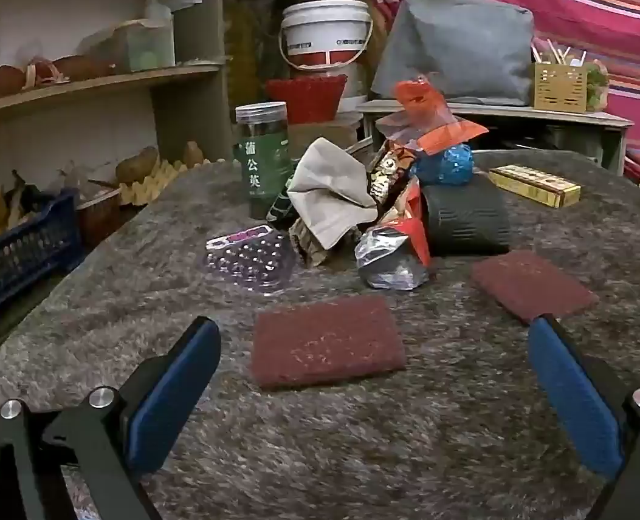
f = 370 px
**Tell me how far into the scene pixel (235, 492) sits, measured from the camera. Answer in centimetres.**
14.5 cm

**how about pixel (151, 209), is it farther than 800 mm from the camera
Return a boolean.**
False

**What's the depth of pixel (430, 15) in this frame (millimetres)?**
859 mm

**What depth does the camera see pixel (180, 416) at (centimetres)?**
8.9 cm

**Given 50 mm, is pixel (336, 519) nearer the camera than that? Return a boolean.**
False

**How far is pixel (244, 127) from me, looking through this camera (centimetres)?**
38.9 cm

